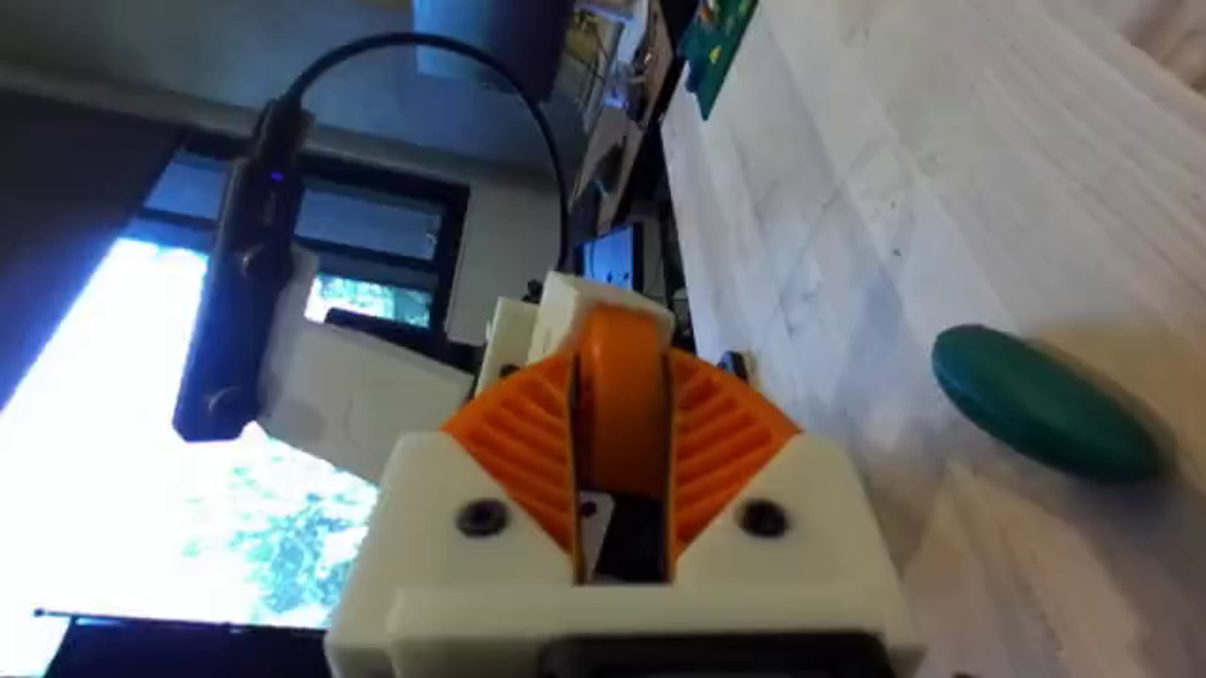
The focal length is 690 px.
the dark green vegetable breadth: 0.03 m
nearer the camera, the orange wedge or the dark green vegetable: The orange wedge
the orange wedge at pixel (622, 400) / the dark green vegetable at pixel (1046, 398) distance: 0.15 m
